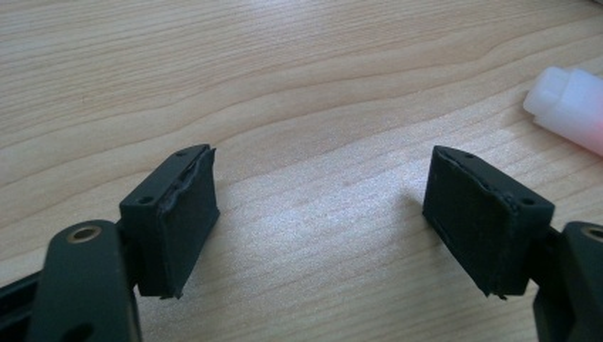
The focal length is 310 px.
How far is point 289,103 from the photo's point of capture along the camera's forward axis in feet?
0.413

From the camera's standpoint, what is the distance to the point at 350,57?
13.6cm

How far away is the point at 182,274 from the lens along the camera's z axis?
0.235 ft

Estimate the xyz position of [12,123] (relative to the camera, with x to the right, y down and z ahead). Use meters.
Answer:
(-0.114, -0.019, 0.121)

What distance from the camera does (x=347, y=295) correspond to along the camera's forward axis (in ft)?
0.314

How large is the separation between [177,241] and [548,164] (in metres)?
0.130

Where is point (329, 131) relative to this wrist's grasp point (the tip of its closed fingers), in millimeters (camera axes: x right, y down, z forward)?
(6, -11, 13)

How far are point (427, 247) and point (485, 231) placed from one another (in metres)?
0.032

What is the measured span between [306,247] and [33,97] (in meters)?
0.127

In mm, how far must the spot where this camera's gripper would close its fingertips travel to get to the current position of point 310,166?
7

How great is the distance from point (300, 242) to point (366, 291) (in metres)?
0.025

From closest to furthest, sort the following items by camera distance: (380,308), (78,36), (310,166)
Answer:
(380,308) → (310,166) → (78,36)

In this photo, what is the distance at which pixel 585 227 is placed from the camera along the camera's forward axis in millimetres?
63

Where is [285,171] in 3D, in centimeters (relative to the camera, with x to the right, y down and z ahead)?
(-0.6, 0.0, 11.3)

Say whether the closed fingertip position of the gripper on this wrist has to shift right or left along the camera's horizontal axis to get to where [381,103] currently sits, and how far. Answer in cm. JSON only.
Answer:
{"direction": "right", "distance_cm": 2.8}

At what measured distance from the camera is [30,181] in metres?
0.111

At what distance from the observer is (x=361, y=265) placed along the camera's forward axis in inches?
3.92

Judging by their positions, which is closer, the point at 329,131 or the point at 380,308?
the point at 380,308

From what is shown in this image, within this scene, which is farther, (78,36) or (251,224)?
(78,36)

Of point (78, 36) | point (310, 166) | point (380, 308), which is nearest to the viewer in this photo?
point (380, 308)

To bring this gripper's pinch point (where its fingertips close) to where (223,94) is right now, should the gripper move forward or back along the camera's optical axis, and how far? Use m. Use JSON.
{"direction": "forward", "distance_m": 0.020}

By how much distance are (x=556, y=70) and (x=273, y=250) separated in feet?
0.417

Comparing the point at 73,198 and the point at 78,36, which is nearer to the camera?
the point at 73,198

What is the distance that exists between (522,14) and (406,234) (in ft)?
0.427

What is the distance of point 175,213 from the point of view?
6.9 centimetres

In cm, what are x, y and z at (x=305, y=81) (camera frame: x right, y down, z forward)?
(0.1, -3.8, 13.1)

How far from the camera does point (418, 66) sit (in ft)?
0.443
